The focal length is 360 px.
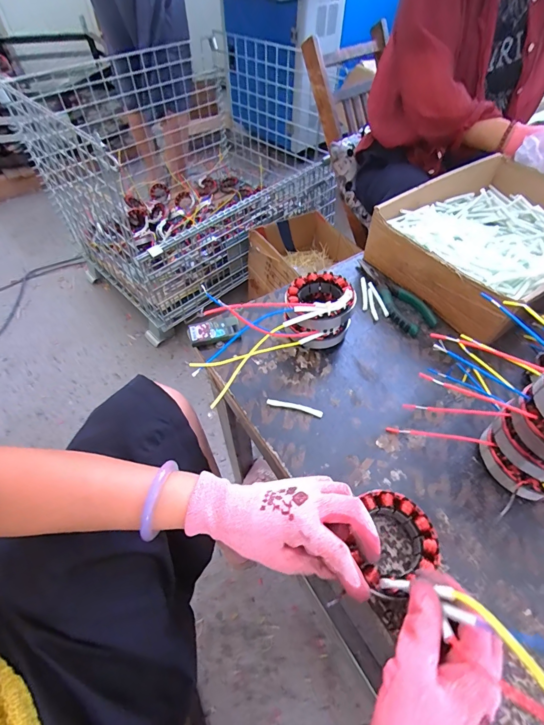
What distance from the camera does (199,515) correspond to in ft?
0.987

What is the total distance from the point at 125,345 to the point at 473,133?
1106 mm

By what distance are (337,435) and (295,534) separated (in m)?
0.148

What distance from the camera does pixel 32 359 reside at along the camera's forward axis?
1.197m

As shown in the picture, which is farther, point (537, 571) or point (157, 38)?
point (157, 38)

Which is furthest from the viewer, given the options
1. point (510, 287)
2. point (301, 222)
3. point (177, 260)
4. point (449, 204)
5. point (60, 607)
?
point (301, 222)

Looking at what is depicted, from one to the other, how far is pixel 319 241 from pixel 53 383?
3.121 ft

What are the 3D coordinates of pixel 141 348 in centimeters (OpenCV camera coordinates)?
(-43.1, -4.7, 119.4)

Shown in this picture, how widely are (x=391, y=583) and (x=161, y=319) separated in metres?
0.951

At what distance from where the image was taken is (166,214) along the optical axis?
127.0 centimetres

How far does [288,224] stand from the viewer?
1098 millimetres

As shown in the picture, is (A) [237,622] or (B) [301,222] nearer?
(A) [237,622]

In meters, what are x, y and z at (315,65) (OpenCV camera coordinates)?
(0.111, -0.751, 0.914)

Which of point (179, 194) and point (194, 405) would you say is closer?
point (194, 405)

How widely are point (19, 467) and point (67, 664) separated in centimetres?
19.2

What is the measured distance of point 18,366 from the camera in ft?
3.889

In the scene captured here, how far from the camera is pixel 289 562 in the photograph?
29.8 cm

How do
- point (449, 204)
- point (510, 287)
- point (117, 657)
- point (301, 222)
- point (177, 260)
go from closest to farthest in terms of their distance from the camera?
point (117, 657)
point (510, 287)
point (449, 204)
point (177, 260)
point (301, 222)

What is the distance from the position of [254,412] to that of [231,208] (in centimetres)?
77.3

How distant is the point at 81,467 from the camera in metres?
0.313

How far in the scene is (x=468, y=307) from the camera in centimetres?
45.5

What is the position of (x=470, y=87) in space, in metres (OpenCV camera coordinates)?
(0.420, -0.581, 0.763)

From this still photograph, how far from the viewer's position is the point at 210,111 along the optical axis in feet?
4.635
